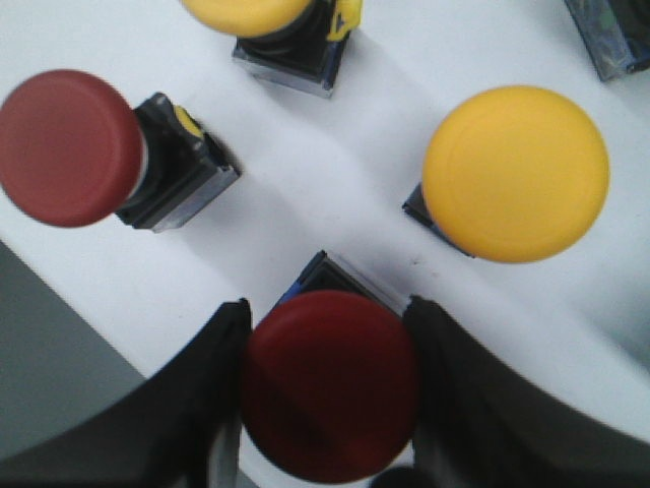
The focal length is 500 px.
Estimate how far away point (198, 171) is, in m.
0.158
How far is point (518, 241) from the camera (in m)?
0.106
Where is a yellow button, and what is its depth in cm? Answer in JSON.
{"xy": [515, 175], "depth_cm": 10.6}
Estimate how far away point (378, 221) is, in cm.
18.4
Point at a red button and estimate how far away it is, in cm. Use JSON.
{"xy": [71, 137], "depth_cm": 11.9}
